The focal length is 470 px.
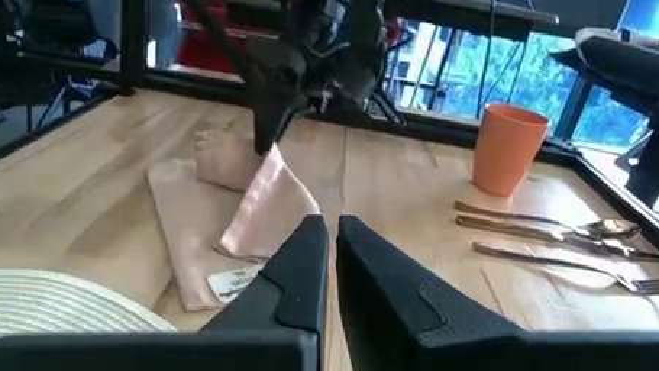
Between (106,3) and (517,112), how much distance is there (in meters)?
1.205

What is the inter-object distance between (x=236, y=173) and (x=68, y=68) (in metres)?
0.452

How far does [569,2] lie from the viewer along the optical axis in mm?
2466

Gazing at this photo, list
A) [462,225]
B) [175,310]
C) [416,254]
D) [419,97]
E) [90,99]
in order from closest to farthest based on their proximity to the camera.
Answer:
[175,310] < [416,254] < [462,225] < [90,99] < [419,97]

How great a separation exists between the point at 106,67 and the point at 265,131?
41.6cm

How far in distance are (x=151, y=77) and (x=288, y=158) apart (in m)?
0.315

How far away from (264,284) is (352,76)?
42.3 cm

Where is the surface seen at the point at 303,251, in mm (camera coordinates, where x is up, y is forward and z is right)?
(-12, 85, -5)

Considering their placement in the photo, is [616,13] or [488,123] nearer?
[488,123]

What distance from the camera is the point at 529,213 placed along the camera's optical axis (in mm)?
580

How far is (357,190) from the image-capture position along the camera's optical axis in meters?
0.557

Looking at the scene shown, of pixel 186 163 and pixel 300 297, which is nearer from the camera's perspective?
pixel 300 297

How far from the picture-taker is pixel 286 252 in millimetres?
83

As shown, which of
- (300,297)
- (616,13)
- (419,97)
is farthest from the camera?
(419,97)

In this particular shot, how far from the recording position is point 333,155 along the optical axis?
2.093 feet

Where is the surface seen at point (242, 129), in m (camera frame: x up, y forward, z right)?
(0.080, 0.665, -0.125)

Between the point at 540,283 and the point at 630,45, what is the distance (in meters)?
1.071

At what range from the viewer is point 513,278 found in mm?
447

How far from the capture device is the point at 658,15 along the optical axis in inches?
108.09

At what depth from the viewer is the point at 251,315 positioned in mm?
63

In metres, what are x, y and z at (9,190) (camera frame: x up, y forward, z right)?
(-0.005, 0.411, -0.295)

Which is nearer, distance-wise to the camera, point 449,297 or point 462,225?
point 449,297

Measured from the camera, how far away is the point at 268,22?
3.303 feet
